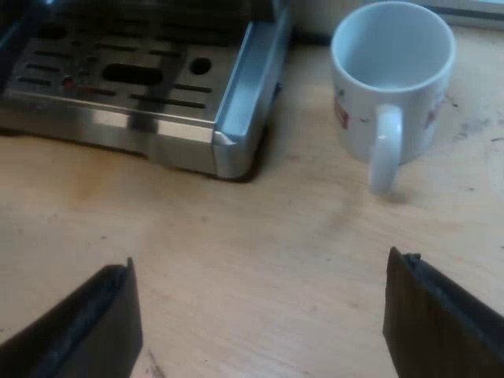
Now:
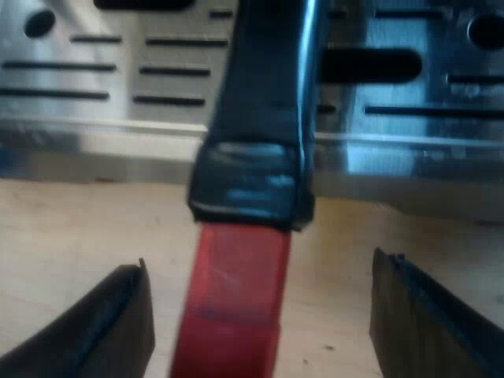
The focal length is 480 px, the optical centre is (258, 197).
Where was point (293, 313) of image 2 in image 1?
[95, 212]
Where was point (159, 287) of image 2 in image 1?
[25, 191]
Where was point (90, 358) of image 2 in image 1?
on the gripper
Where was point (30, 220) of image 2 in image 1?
out of view
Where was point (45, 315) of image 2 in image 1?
out of view
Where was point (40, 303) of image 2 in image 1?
out of view
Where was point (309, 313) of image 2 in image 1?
[104, 212]
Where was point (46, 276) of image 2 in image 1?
out of view
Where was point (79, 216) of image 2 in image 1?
out of view
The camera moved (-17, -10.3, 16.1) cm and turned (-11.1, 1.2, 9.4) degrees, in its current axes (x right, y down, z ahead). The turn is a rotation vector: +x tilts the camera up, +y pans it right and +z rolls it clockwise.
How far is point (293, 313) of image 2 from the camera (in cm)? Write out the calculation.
In image 1: (95, 212)
Lens distortion: small
With the camera's turn undone = (95, 212) rotated by (11.1, -1.2, -9.4) degrees = (80, 146)
Parallax in x = 80 - 293 = -213 px
Pixels from centre = 80 - 258 = -178 px
Depth = (focal length * move right - pixels from centre * move ahead) / parallax = (480 * (-17) - (-178) * 16.1) / (-213) = (-8160 - (-2865.8)) / (-213) = -5294.2 / (-213) = 24.9 cm
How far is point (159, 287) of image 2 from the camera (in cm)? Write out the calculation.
In image 1: (25, 191)
Lens distortion: small
With the camera's turn undone = (25, 191) rotated by (11.1, -1.2, -9.4) degrees = (4, 137)
Parallax in x = 4 - 159 = -155 px
Pixels from centre = 4 - 258 = -254 px
Depth = (focal length * move right - pixels from centre * move ahead) / parallax = (480 * (-17) - (-254) * 16.1) / (-155) = (-8160 - (-4089.4)) / (-155) = -4070.6 / (-155) = 26.3 cm
